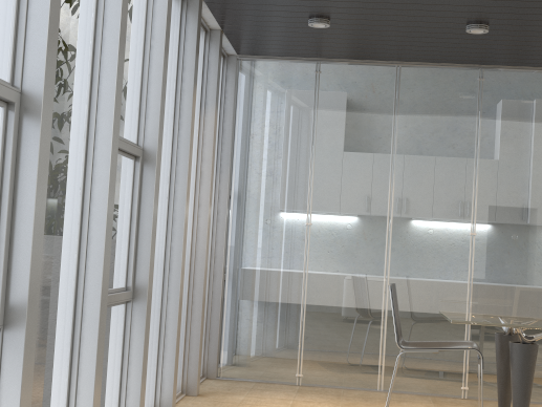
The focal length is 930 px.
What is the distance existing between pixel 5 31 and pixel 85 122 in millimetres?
979

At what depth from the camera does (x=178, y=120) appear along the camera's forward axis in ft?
19.5

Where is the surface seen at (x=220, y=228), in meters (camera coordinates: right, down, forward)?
(-0.42, 0.20, 7.73)

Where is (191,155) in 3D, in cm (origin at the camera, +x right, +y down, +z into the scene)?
(-52, -31, 601)

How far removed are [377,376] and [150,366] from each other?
2525mm

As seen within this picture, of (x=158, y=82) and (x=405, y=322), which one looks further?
(x=405, y=322)

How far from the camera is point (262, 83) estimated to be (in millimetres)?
7790

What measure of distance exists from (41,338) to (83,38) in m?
1.28

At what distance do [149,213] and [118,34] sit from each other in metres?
1.19

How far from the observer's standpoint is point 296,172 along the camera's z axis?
770 centimetres

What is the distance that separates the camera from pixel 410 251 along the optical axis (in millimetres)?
7605

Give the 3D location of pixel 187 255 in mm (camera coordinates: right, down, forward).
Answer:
(-605, 374, 6689)

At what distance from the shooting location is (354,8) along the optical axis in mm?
6040

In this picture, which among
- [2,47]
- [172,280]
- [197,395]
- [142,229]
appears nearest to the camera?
[2,47]

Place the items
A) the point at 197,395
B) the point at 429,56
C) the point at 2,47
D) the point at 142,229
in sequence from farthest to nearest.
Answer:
the point at 429,56, the point at 197,395, the point at 142,229, the point at 2,47

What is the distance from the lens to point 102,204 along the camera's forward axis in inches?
161

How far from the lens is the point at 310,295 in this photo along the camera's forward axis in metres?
7.62

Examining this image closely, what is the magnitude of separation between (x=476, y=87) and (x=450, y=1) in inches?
77.2

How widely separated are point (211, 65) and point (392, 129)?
1.71 meters

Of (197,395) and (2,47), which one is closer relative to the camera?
(2,47)

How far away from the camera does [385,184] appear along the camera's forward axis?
766cm

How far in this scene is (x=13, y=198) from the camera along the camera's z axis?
319 centimetres

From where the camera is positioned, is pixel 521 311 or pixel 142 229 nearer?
pixel 142 229
